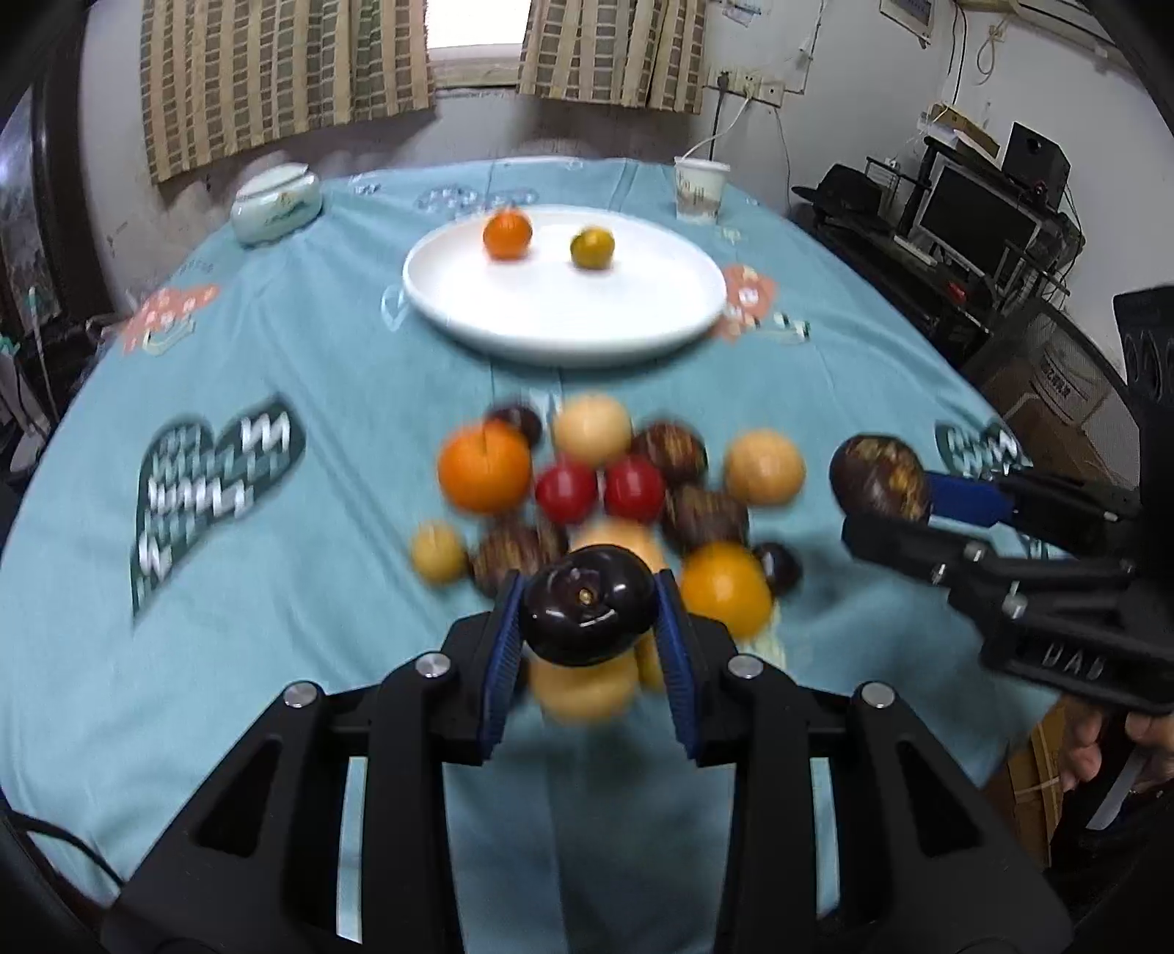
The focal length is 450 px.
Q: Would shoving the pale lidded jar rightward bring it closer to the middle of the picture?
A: yes
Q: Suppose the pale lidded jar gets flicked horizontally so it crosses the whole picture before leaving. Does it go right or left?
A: right
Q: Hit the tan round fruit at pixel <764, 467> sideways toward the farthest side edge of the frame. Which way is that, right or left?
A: left
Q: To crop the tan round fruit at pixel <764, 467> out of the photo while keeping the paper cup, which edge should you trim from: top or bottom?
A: bottom
